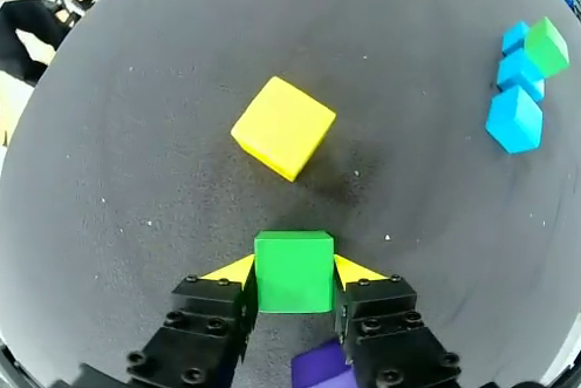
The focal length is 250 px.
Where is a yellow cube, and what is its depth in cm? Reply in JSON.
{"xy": [285, 127], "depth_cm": 9.1}
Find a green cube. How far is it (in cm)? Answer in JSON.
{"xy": [294, 270], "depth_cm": 8.6}
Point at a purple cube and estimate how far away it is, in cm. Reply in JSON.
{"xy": [326, 379], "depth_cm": 7.9}
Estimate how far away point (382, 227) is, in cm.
11.8
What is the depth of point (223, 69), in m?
0.13
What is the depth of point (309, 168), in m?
0.12
